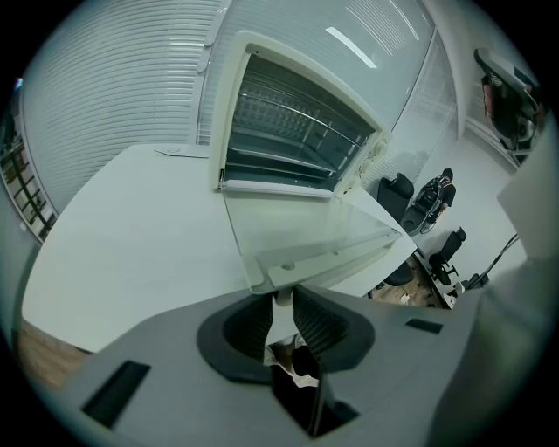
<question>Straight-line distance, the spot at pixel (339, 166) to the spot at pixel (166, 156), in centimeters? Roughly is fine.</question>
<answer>52 centimeters.</answer>
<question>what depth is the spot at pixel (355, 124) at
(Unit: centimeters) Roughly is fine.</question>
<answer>26 centimeters.</answer>
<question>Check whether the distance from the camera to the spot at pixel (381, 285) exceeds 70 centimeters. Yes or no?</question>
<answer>Yes.</answer>
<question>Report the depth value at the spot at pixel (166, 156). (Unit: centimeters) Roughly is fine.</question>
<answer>30 centimeters.</answer>
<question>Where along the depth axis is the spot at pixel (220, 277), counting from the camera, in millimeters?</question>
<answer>159 millimeters.</answer>
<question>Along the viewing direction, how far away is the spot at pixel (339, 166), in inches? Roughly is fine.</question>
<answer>14 inches.</answer>
